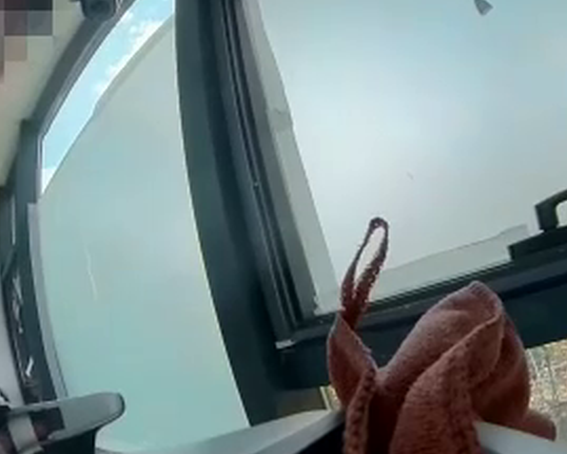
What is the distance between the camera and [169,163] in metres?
0.85

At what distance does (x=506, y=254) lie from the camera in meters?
0.35

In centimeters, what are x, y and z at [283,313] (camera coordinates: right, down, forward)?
(-0.3, 13.2, 48.7)

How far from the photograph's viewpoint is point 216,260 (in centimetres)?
53.9

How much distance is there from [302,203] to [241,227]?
116mm

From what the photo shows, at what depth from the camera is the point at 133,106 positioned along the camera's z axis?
101.5 centimetres

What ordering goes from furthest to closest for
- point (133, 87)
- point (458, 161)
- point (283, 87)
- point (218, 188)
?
1. point (133, 87)
2. point (283, 87)
3. point (218, 188)
4. point (458, 161)

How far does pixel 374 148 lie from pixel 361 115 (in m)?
0.07

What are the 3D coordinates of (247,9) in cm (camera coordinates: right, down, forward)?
(-10.5, -49.9, 69.2)

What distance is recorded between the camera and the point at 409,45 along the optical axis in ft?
1.53

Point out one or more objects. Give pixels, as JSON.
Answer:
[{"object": "red cloth", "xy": [424, 406]}]

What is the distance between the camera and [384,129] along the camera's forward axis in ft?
1.59

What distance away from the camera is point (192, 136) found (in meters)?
0.60

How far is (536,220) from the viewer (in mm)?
331

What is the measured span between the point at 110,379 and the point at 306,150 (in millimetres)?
1163

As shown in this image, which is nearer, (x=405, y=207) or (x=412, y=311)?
(x=412, y=311)

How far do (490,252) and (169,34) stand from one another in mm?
1026

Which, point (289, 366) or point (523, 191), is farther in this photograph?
point (289, 366)
